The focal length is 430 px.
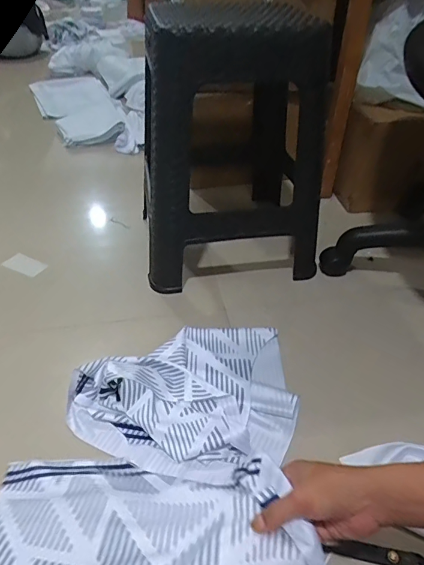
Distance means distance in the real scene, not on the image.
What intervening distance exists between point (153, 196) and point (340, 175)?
1.823 ft

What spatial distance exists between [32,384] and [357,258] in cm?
72.9

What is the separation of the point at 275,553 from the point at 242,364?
0.34 metres

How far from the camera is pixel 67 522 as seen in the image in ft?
1.67

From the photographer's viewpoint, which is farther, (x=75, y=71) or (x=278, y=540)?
(x=75, y=71)

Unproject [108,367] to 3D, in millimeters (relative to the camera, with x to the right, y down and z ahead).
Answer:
(-165, 136, 680)

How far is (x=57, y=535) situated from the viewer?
49.4cm

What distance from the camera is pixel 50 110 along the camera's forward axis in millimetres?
1633

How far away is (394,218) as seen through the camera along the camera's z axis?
42.84 inches

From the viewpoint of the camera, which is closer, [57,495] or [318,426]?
[57,495]

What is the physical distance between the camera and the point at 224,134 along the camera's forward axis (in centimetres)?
105.3

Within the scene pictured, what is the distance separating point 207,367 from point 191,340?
0.223ft

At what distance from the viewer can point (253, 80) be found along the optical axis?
2.933ft

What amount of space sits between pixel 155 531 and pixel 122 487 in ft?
0.26

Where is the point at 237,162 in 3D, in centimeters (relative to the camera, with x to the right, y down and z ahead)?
(6.4, -30.3, 110.2)

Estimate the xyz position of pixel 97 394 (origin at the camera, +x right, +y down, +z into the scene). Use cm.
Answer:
(-18.0, 17.6, 67.2)

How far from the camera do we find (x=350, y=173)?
109.4cm

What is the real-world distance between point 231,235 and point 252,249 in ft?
0.47

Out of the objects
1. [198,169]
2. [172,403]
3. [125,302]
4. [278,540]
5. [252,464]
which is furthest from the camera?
[198,169]

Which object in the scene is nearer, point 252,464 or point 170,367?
point 252,464

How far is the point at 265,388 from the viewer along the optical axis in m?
0.70

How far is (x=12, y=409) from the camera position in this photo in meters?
0.71

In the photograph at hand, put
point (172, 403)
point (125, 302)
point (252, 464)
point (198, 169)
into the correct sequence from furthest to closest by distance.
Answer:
point (198, 169)
point (125, 302)
point (172, 403)
point (252, 464)
